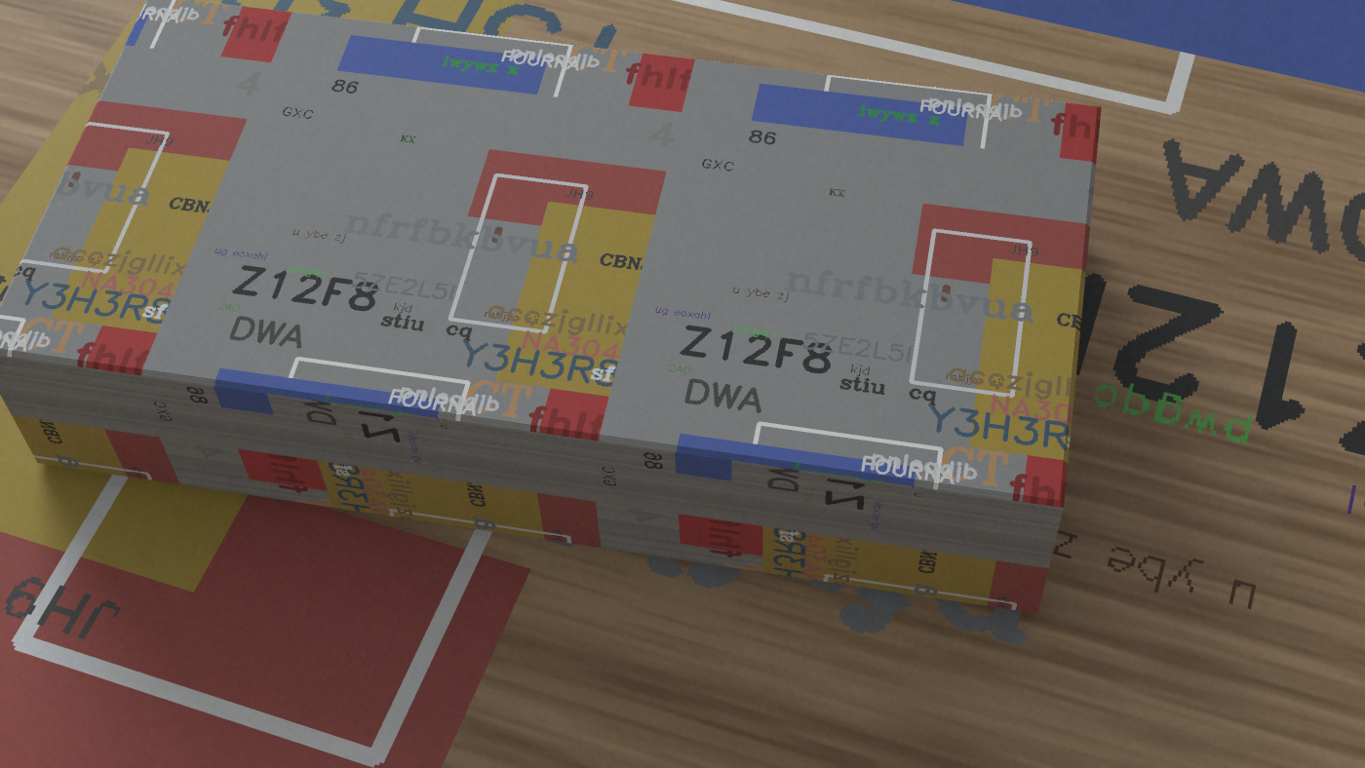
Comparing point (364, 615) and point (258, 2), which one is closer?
point (364, 615)

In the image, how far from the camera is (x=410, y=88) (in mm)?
359

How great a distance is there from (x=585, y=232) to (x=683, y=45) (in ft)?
0.29

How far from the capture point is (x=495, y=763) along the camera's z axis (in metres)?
0.32

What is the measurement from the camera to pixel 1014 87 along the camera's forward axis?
403mm

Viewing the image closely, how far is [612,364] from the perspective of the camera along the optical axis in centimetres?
32.2

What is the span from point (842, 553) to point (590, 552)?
1.76 inches

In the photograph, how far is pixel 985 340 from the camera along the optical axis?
1.059 ft

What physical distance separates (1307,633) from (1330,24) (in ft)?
0.47

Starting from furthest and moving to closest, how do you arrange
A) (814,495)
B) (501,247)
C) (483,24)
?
(483,24) > (501,247) > (814,495)

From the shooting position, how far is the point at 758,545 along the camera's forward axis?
332 millimetres

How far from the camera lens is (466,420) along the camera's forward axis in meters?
0.32

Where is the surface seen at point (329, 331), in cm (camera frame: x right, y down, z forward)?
(-5.8, -0.9, 32.8)

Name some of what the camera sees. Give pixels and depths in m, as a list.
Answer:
- box (569, 296): 0.331 m

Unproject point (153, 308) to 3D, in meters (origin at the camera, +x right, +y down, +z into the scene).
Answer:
(-0.088, -0.013, 0.332)

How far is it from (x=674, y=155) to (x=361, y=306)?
6.1 centimetres

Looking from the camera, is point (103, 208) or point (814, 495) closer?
point (814, 495)

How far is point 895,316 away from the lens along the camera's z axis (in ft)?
1.07
